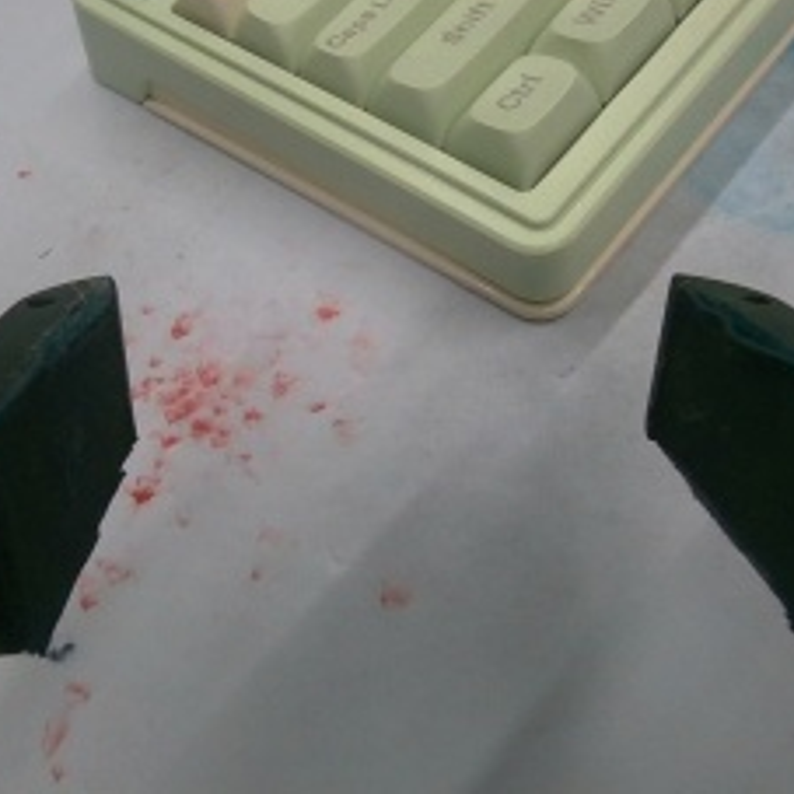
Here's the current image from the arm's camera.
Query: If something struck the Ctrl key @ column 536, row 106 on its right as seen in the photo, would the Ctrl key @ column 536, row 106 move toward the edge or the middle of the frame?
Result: the middle
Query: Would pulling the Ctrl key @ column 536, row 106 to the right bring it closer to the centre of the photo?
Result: no
